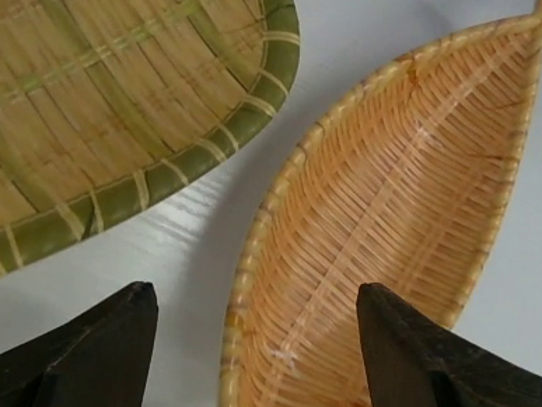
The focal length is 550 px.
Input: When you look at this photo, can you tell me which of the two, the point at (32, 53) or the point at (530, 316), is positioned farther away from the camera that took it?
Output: It's the point at (530, 316).
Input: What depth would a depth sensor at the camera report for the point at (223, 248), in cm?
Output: The point at (223, 248) sits about 22.6 cm away.
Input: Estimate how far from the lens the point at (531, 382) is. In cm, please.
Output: Estimated at 7.7 cm.
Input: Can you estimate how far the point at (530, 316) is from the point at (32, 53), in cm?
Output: 27.6 cm or so.
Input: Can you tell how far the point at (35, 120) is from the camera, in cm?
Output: I'd estimate 18.9 cm.
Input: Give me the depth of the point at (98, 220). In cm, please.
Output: Close to 17.3 cm.
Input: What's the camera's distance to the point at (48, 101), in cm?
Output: It's about 19.3 cm away.
